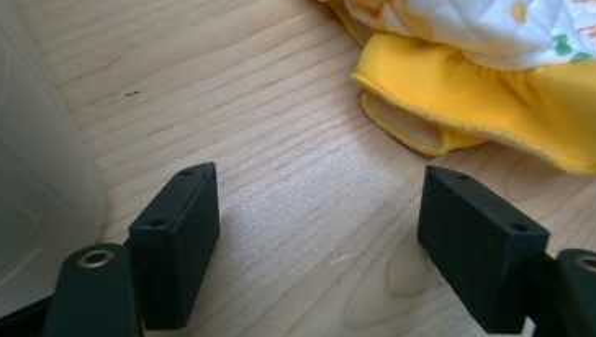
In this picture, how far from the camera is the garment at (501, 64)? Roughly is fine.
Around 4 inches.
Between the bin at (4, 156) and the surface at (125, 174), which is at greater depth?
The surface at (125, 174).
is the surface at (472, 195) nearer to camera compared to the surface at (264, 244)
Yes.
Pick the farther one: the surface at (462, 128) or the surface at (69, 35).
The surface at (69, 35).
